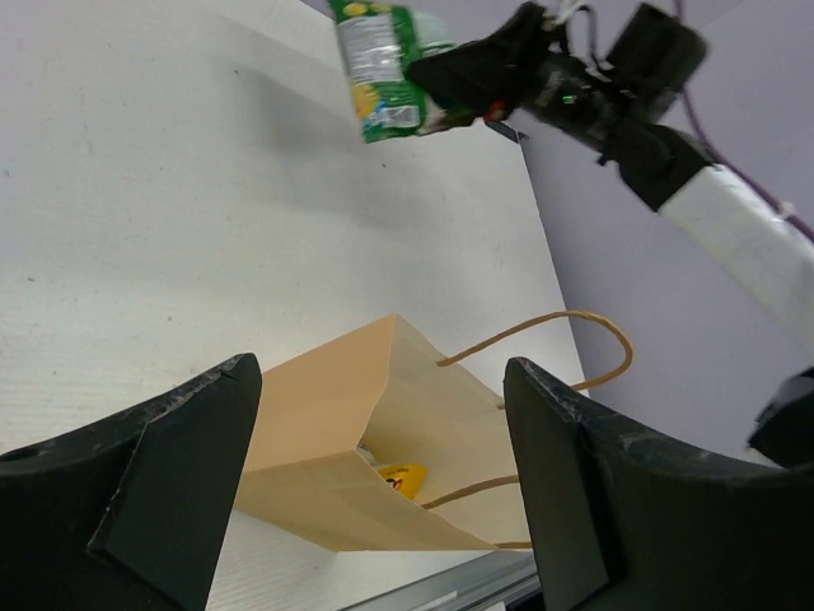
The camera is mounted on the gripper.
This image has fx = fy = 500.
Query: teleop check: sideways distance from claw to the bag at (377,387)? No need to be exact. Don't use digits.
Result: five millimetres to the left
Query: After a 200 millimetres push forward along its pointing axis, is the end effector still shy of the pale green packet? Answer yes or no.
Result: yes
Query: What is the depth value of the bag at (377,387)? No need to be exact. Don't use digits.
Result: two hundred forty-nine millimetres
